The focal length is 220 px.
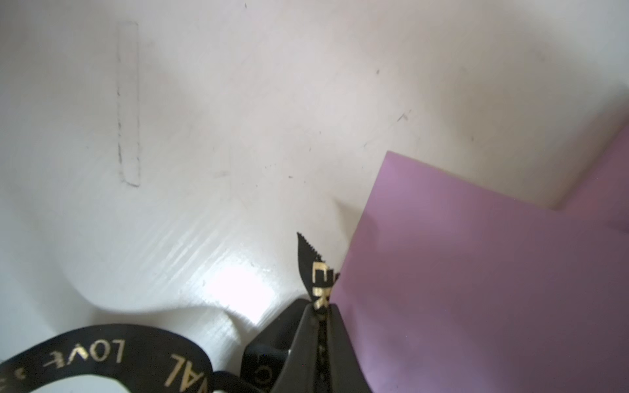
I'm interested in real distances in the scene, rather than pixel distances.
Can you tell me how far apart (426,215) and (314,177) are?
67 mm

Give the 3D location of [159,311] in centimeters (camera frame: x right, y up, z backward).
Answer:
(-9.3, -6.5, -12.6)

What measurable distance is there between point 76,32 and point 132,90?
4.5 cm

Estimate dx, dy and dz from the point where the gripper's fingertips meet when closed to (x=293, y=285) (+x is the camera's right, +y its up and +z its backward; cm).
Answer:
(-1.6, -0.1, -3.2)

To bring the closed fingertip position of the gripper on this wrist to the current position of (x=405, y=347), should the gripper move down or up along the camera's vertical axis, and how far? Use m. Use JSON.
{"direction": "down", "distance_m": 0.033}

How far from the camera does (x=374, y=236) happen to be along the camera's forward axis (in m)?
0.126

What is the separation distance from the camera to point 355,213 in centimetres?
12.6

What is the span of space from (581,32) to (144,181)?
267mm

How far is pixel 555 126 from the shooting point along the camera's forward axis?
0.418 feet

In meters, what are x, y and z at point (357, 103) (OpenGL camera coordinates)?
(0.020, 0.047, -0.127)

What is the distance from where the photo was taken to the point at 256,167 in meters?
0.126

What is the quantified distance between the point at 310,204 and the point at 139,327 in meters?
0.109

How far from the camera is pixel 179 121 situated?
0.415 feet

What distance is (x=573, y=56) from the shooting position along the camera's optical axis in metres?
0.128

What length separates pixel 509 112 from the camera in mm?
128

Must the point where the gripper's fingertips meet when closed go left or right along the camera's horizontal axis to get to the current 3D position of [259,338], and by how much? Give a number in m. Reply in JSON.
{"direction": "left", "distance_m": 0.033}

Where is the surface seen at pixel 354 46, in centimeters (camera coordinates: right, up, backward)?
(1.9, 7.9, -12.7)

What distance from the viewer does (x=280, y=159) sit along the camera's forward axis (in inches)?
4.97

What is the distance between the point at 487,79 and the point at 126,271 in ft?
0.762

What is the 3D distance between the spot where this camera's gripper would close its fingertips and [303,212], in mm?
51

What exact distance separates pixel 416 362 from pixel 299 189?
11.3 centimetres

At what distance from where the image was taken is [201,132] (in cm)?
12.6
